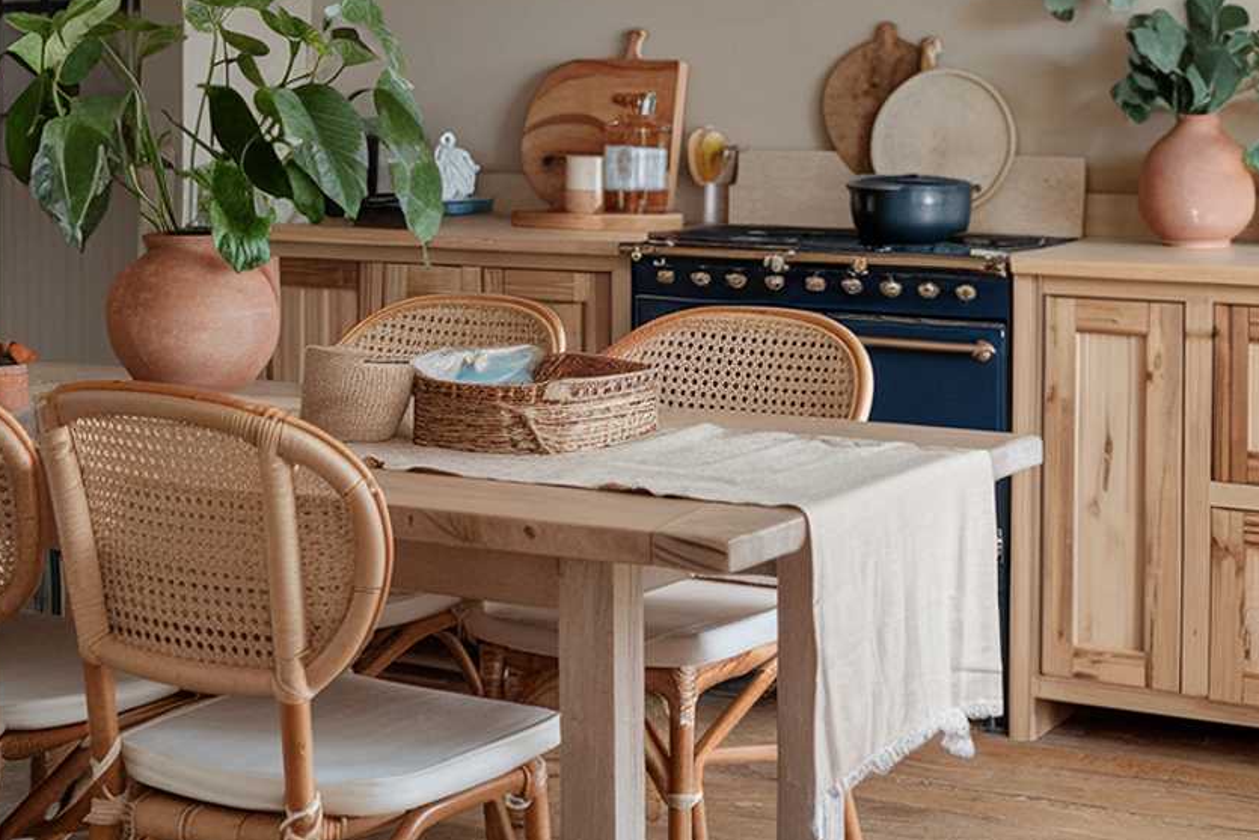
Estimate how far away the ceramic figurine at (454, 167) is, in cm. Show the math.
Opposite edges: (449, 130), (463, 202)
Real span ≈ 17.5 cm
Span in pixels = √((463 − 449)² + (202 − 130)²) = 73 px
Focal length ≈ 2300 px
Distance from the camera = focal length × real span / span in pixels = 2300 × 17.5 / 73 = 551.4 cm
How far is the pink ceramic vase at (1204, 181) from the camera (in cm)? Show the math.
Opposite edges: (1197, 115), (1197, 249)
Real span ≈ 27.0 cm
Span in pixels = 249 − 115 = 134 px
Distance from the camera = focal length × real span / span in pixels = 2300 × 27.0 / 134 = 463.4 cm
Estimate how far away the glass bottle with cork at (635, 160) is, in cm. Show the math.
Opposite edges: (636, 93), (635, 213)
Real span ≈ 28.2 cm
Span in pixels = √((636 − 635)² + (213 − 93)²) = 120 px
Distance from the camera = focal length × real span / span in pixels = 2300 × 28.2 / 120 = 540.5 cm
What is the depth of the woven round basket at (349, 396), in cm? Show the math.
Opposite edges: (300, 395), (411, 395)
Real span ≈ 14.8 cm
Span in pixels = 411 − 300 = 111 px
Distance from the camera = focal length × real span / span in pixels = 2300 × 14.8 / 111 = 306.7 cm
